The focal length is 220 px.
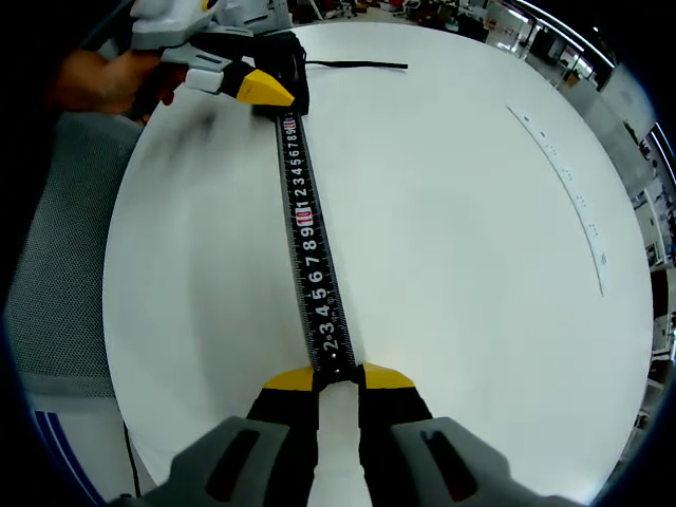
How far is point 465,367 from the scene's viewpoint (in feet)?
0.396

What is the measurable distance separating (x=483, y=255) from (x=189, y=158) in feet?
0.940

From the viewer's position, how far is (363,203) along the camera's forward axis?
6.06 inches

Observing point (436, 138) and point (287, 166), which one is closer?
point (287, 166)

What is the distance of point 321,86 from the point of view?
0.661 feet

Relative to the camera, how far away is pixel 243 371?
123mm

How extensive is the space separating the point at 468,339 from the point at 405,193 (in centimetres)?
11.4

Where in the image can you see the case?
(287,63)

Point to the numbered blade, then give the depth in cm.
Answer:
[307, 226], 12.8 cm

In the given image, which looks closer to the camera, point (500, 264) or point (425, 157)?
point (500, 264)

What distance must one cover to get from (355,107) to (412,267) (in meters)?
0.170

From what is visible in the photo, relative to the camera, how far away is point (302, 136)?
15.3 centimetres

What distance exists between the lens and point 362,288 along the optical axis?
13.7 cm

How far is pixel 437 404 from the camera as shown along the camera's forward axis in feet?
0.376

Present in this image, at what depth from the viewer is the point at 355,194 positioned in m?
0.156

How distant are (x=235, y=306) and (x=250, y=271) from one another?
2.6 centimetres

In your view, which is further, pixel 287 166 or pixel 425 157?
pixel 425 157

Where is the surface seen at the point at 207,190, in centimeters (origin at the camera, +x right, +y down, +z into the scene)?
(-11.7, -6.1, 16.2)

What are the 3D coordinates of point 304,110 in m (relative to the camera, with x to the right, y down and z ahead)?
(-0.035, -0.143, 0.175)
